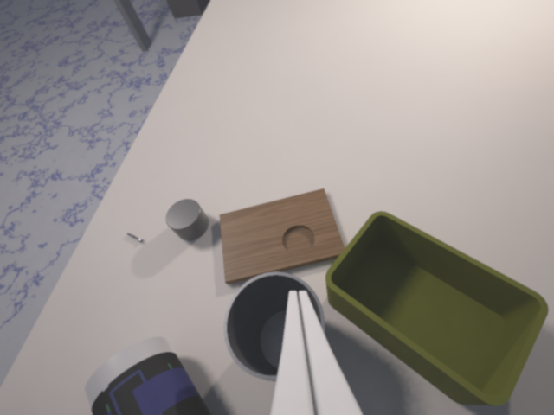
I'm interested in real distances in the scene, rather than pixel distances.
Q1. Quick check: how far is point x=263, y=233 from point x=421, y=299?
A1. about 16 cm

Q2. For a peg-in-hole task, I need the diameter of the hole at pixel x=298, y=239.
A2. about 3 cm

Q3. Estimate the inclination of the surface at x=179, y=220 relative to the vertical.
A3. about 90 degrees

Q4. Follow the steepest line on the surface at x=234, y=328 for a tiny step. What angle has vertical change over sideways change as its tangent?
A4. about 89 degrees

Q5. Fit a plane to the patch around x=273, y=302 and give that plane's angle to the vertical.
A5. about 11 degrees

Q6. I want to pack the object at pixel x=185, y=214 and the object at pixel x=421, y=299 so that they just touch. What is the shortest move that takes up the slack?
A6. about 15 cm

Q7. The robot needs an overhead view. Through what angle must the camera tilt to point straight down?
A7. about 34 degrees

